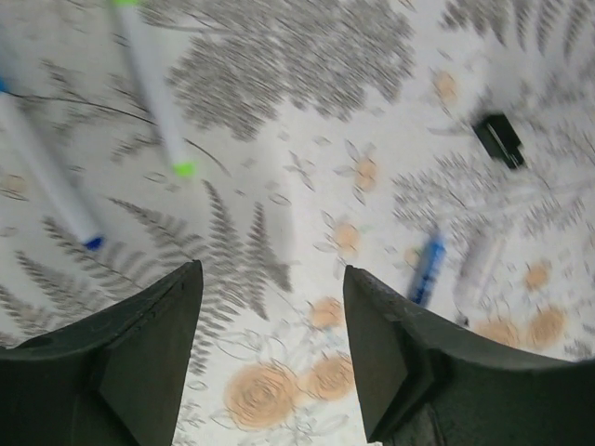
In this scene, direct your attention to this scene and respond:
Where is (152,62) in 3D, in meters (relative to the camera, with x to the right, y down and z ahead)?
(-0.062, -0.069, 0.168)

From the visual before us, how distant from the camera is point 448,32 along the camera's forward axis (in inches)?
8.22

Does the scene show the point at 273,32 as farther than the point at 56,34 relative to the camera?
Yes

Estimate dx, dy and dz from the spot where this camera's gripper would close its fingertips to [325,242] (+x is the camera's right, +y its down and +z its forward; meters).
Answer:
(0.025, -0.010, 0.061)

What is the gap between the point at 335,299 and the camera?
21.7 centimetres

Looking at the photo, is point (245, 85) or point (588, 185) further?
point (588, 185)

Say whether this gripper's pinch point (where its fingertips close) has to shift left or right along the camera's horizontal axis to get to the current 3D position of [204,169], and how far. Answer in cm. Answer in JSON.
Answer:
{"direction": "left", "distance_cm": 3.3}

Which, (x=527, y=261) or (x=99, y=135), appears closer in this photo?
(x=99, y=135)

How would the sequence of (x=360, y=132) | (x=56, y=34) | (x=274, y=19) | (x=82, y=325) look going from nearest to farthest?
(x=82, y=325)
(x=56, y=34)
(x=274, y=19)
(x=360, y=132)

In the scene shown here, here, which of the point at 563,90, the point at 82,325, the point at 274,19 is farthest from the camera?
the point at 563,90

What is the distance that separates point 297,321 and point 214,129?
10.7 cm

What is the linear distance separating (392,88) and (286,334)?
13.9cm

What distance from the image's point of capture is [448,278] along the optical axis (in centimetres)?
23.6

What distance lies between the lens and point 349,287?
140 mm

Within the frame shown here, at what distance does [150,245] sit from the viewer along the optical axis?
185 millimetres

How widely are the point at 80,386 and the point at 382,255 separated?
180 millimetres

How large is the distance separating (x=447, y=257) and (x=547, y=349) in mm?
107

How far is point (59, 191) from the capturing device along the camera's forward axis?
0.169 meters

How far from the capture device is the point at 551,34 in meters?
0.226

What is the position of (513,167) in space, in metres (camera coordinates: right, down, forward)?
(0.119, -0.030, 0.226)

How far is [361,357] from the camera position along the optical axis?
0.119 meters

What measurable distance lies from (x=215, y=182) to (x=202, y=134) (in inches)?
0.91

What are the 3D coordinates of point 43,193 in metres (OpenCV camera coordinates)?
(-0.111, -0.013, 0.168)

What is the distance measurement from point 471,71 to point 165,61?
0.514 feet

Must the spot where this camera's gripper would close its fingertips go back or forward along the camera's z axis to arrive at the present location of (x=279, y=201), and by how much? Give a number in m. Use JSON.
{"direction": "forward", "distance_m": 0.050}

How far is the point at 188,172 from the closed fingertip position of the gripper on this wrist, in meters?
0.066

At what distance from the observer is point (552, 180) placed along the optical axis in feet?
0.803
